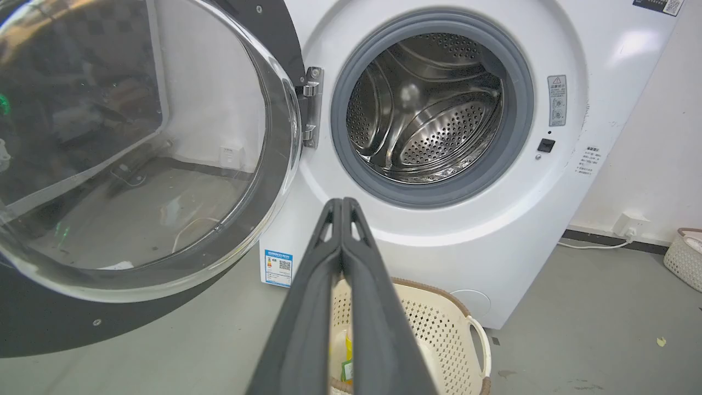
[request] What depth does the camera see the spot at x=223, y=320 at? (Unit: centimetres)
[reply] about 61.5 cm
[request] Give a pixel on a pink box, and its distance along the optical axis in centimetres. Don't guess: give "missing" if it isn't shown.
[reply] missing
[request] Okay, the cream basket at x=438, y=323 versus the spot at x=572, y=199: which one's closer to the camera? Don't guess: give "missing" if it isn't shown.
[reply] the spot at x=572, y=199
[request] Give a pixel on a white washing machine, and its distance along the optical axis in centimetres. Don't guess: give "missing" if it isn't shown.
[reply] x=493, y=235, 51.7 cm
